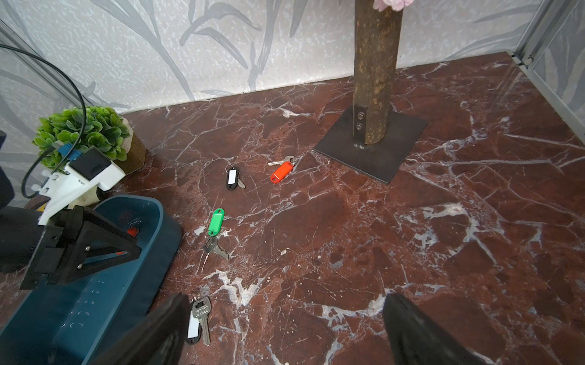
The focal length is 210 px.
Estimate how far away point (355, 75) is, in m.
0.282
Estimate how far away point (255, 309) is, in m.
0.270
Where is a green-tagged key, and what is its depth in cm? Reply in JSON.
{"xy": [218, 214], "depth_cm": 36.2}
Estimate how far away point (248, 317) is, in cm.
26.6
